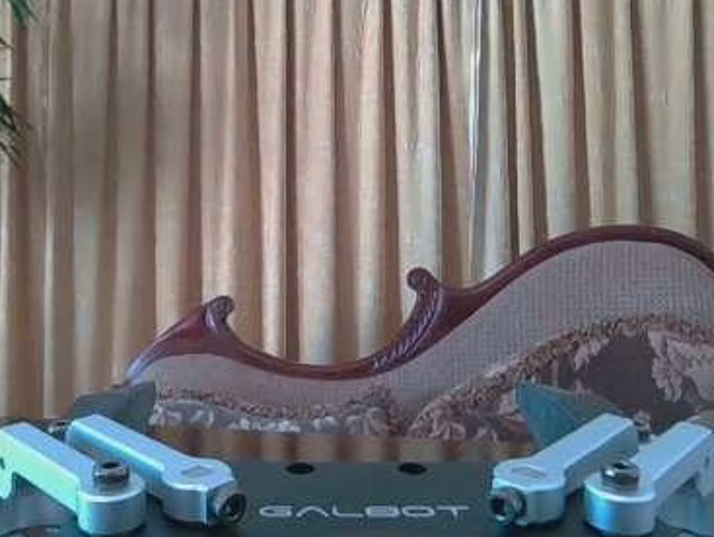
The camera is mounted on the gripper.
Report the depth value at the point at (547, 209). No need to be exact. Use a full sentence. The image puts the point at (547, 209) at a depth of 2.6 meters.
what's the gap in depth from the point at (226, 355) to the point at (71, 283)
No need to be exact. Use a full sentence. Relative to the camera, the point at (71, 283) is deeper than the point at (226, 355) by 0.7 meters.
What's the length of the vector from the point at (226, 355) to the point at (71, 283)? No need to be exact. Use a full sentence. From the point at (226, 355) to the point at (71, 283) it is 1.0 meters.
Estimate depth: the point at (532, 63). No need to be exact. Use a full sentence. The image puts the point at (532, 63) at a depth of 2.6 meters.
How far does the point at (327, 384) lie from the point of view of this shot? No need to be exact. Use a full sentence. The depth of the point at (327, 384) is 2.0 meters.
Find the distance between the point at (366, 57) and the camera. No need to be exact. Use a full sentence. From the lens, the point at (366, 57) is about 2.6 meters away.
